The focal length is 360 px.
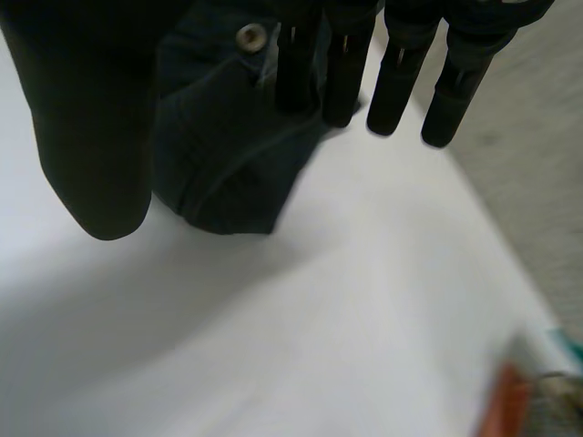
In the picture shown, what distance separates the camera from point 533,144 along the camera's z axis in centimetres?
57.1

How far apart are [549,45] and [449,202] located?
28.8 cm

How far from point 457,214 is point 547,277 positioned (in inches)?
7.88

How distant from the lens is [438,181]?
53.5 centimetres

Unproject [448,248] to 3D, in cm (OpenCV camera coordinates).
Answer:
(20.6, 4.2, 46.0)

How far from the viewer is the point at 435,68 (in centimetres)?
65.5

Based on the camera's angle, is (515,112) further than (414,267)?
Yes

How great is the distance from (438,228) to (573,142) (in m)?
0.274

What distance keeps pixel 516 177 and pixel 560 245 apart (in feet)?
0.413

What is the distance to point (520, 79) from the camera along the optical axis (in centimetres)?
57.0

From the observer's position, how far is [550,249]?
561 mm

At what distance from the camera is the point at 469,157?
0.641 m

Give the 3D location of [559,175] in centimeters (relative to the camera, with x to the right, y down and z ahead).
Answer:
(42.2, -6.3, 55.2)

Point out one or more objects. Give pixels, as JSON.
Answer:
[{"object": "garment", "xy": [228, 154]}]

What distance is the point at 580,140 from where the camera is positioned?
53.0 centimetres

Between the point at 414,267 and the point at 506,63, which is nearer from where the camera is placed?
the point at 414,267

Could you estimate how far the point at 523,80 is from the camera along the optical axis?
1.866ft
